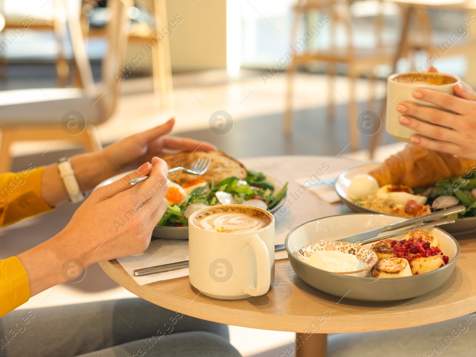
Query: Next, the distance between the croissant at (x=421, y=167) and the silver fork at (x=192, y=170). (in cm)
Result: Approx. 30.2cm
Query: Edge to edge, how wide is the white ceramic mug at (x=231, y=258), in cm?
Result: Approx. 8.5cm
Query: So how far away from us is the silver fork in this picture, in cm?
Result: Approx. 103.6cm
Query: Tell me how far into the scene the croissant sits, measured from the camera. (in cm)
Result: Approx. 103.2cm
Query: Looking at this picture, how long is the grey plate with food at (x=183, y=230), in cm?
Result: Approx. 21.6cm
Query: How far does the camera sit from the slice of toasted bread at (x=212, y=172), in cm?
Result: Approx. 105.2cm
